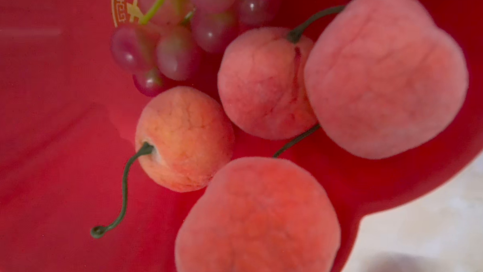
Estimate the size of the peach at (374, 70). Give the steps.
Actual size ≈ 3.7 cm
Edge pixels: (331, 23), (435, 135)
Size in the image = sqrt((435 - 331)^2 + (135 - 23)^2) = 153 px
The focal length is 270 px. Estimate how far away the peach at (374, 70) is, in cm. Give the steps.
Depth = focal length * actual size / size in the image = 270 * 3.7 / 153 = 6.5 cm
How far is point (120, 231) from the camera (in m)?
0.128
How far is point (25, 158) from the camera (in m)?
0.133
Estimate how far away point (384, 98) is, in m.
0.063
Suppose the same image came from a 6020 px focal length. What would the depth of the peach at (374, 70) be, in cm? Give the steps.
Depth = focal length * actual size / size in the image = 6020 * 3.7 / 153 = 145.6 cm
